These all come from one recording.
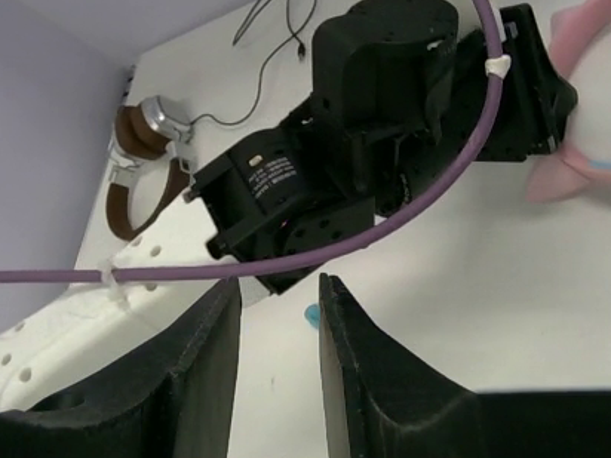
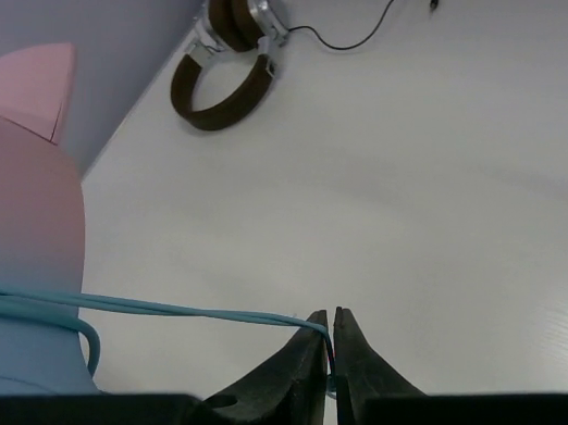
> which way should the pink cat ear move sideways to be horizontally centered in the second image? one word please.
right
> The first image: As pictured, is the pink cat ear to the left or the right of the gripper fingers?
right
